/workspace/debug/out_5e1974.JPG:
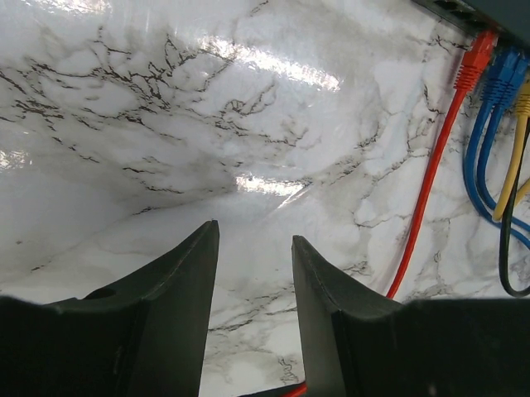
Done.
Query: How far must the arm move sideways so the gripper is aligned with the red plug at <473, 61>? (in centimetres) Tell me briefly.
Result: Roughly 13.0 cm right for the red plug at <473, 61>.
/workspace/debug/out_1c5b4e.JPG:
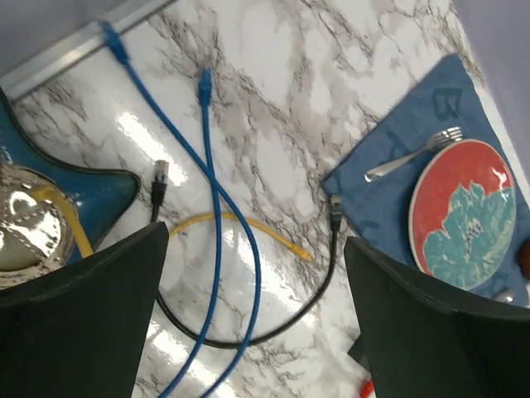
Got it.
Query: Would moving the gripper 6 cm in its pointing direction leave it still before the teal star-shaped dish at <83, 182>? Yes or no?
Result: yes
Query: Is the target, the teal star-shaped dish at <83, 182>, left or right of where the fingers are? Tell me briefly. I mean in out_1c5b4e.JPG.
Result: Left, judging by the image.
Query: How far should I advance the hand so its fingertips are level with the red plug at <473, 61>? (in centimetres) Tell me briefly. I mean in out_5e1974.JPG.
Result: 10.7 cm in the pointing direction.
